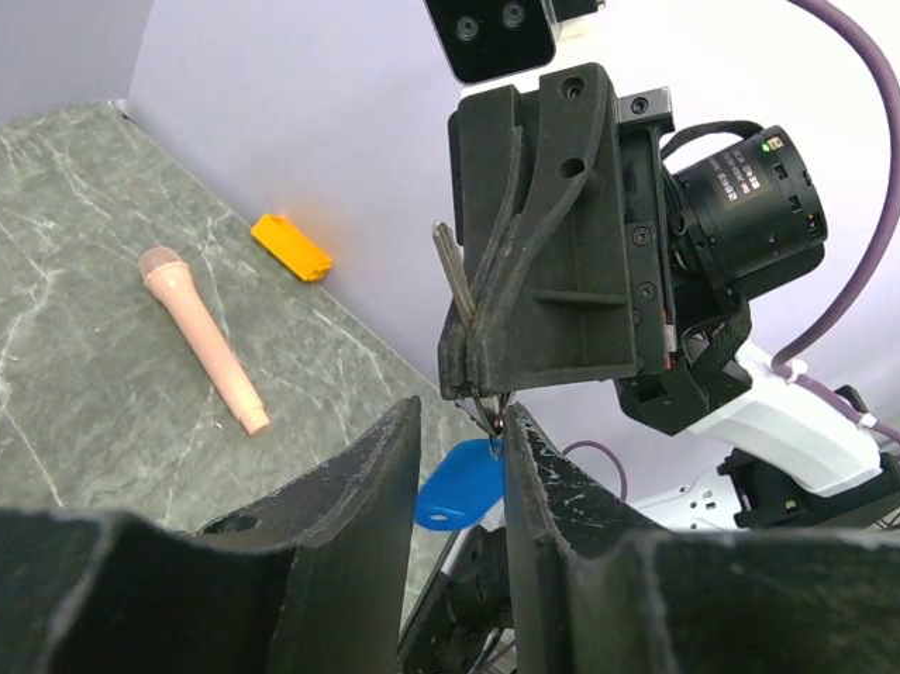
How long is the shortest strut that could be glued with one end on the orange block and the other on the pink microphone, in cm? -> Approx. 14 cm.
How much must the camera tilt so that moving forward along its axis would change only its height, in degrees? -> Approx. 52 deg.
